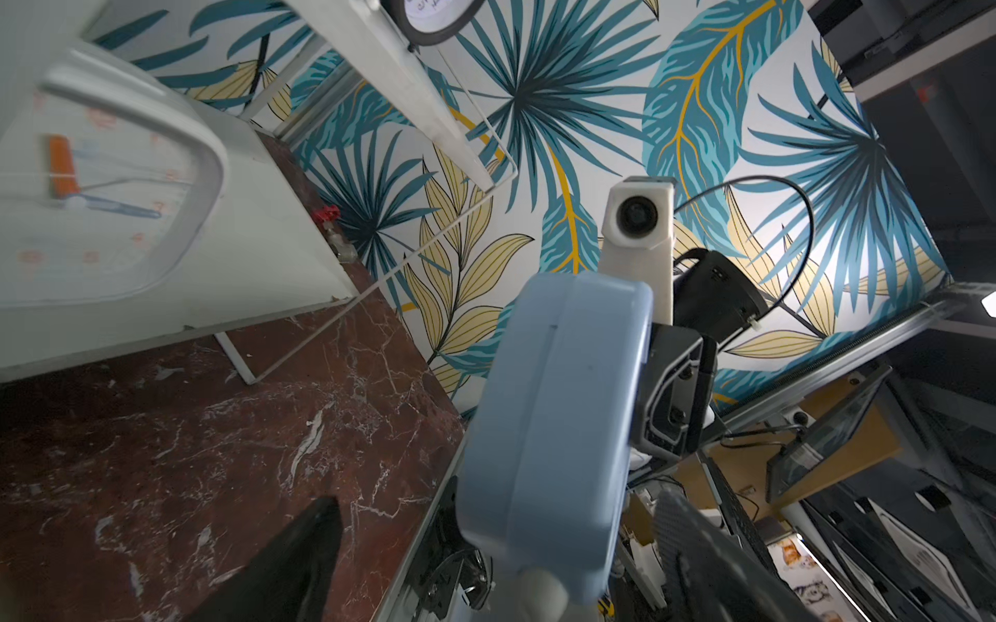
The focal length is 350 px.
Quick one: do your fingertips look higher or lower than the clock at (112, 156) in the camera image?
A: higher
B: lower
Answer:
B
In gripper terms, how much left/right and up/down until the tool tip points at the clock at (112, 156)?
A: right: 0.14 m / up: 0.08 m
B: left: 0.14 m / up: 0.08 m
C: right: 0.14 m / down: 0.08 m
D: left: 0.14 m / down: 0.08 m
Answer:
B
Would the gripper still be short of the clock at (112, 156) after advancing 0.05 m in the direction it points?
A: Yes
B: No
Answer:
A
